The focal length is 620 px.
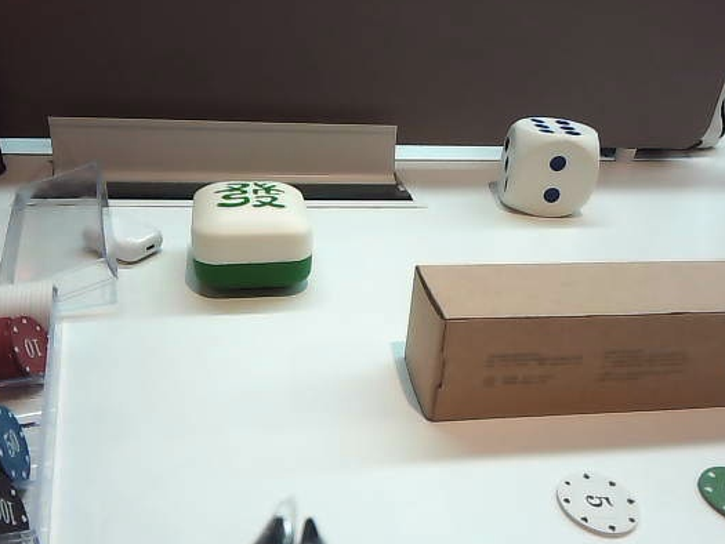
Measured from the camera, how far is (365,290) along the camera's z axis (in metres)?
0.480

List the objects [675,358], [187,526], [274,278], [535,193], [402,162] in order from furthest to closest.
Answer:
[402,162]
[535,193]
[274,278]
[675,358]
[187,526]

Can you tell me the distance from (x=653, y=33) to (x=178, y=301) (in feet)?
2.055

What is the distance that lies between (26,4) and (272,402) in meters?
0.507

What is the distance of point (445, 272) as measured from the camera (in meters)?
0.369

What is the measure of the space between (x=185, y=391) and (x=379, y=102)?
1.536 feet

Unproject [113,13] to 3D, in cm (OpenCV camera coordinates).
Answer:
(-24.9, -25.9, 63.6)

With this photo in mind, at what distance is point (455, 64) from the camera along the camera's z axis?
0.721m

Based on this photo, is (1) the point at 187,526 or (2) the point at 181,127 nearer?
(1) the point at 187,526

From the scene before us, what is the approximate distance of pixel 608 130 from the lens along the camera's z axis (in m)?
0.797

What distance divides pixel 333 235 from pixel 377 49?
0.252 meters

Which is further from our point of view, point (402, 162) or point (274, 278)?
point (402, 162)

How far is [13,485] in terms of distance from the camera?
273 mm

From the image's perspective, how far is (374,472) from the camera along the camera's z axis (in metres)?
0.314

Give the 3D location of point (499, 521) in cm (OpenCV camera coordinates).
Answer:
(6.4, 11.7, 29.2)

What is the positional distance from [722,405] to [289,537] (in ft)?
0.896

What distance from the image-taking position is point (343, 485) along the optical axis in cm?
30.5

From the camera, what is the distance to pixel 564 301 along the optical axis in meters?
0.347

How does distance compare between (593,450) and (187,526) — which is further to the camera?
(593,450)

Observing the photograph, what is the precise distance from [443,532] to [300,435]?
0.092m

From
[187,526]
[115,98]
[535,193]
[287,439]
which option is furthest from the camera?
[115,98]

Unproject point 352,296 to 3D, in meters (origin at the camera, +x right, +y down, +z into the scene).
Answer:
(-0.007, 0.018, 0.472)

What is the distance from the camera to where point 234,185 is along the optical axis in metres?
0.486
